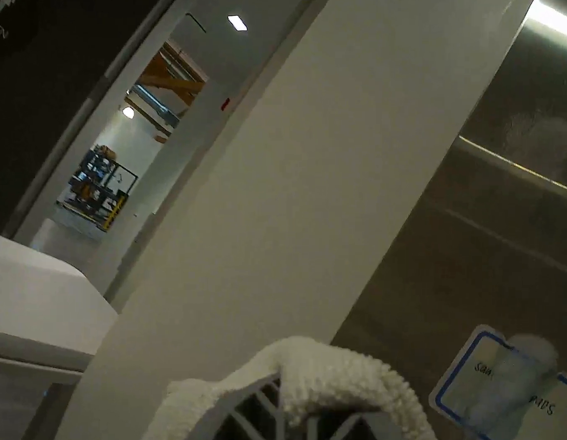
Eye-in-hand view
The camera sees the open doorway near (136, 135) at a depth of 4766 millimeters.
Looking through the camera, the spot at pixel (368, 403) is about 84 millimeters away.
The spot at pixel (483, 70) and the spot at pixel (199, 355) are 405 millimeters apart.
distance from the spot at pixel (314, 97) to the open doorway near (136, 135) is roughly 4677 millimeters
Measured from the camera, the spot at pixel (362, 418) is 81 millimeters away.
From the lens, the spot at pixel (28, 181) is about 1553 millimeters away.
